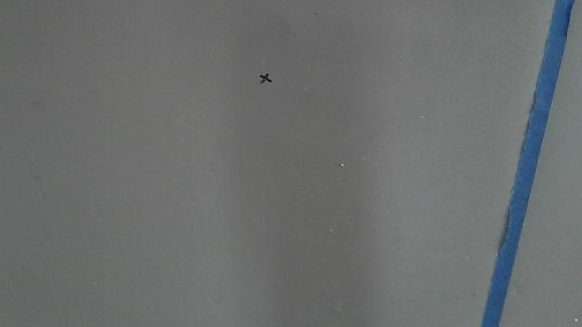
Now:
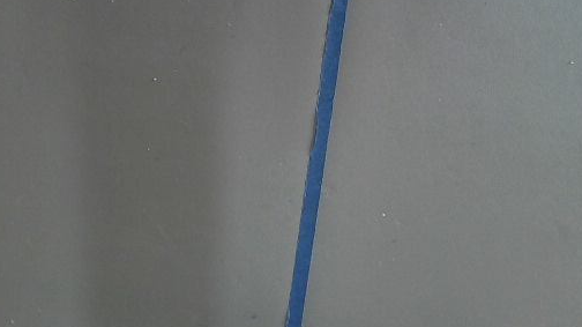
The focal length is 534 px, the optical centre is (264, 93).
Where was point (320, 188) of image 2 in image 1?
[507, 286]
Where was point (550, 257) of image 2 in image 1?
out of view
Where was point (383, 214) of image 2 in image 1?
[576, 319]
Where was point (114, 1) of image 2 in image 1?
[307, 89]
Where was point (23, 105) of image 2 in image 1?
[215, 179]
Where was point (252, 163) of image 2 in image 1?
[436, 254]
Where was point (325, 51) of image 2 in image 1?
[522, 150]
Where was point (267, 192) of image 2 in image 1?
[450, 284]
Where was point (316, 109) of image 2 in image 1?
[509, 207]
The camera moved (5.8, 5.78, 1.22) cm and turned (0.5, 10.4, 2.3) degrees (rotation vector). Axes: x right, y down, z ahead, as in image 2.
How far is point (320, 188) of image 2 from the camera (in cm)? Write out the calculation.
In image 1: (507, 286)
Lens distortion: small
Corrected for the turn = (507, 286) rotated by (-0.5, -10.4, -2.3) degrees = (405, 271)
Shift in x = 405 - 320 = 85 px
Pixels from centre = 405 - 264 = 141 px
Depth = (focal length × move right - pixels from centre × move ahead) / shift = (534 × 5.8 - 141 × 1.22) / 85 = (3097.2 - 172.02) / 85 = 2925.18 / 85 = 34.4 cm
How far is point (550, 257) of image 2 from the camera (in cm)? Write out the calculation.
In image 1: out of view, so can't triangulate
Estimated depth ≈ 34.0 cm
